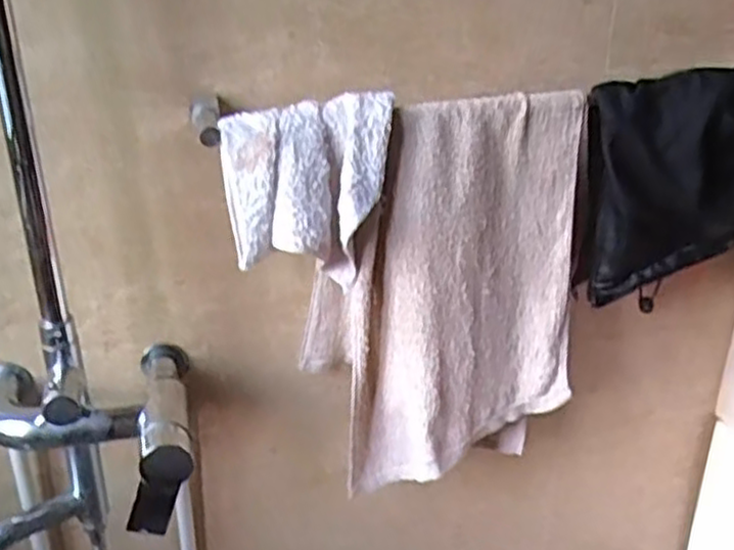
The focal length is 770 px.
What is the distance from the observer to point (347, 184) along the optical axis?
2.037ft

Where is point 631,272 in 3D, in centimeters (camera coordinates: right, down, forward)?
(23.7, -0.2, 71.9)

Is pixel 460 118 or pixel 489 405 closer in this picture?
pixel 460 118

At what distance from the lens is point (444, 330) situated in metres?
0.70

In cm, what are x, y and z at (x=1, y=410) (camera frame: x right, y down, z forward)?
(-31.4, 11.6, 63.9)

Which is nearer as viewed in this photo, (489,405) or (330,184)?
(330,184)

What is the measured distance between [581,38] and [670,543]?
0.66m

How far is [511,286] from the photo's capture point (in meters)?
0.72

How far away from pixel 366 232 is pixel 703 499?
63.6cm

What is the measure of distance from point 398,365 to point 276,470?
20.8 centimetres

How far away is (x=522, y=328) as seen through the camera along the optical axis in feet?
2.42

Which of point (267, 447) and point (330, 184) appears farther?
point (267, 447)

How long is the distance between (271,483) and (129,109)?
0.43m

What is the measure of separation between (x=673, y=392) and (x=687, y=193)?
0.31 m

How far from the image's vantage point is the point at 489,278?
0.70m

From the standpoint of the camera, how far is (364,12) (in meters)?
0.64

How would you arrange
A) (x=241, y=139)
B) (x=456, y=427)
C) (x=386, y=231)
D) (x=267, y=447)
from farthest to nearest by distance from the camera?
(x=267, y=447) → (x=456, y=427) → (x=386, y=231) → (x=241, y=139)

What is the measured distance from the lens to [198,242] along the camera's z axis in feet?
2.27

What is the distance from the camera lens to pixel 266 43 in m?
0.64

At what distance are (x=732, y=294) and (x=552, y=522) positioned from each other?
34.2 centimetres

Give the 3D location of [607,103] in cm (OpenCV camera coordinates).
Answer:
(19.9, -14.2, 66.3)

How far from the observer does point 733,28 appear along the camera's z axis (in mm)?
733

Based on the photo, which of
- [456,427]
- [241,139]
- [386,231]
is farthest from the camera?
[456,427]
